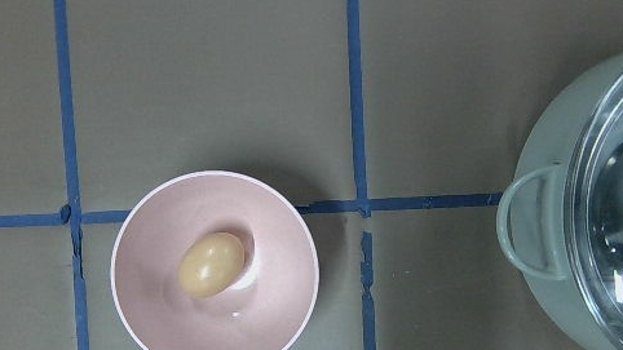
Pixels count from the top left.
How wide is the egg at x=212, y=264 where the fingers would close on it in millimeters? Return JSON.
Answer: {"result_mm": 57}
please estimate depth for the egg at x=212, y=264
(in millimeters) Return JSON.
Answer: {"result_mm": 454}
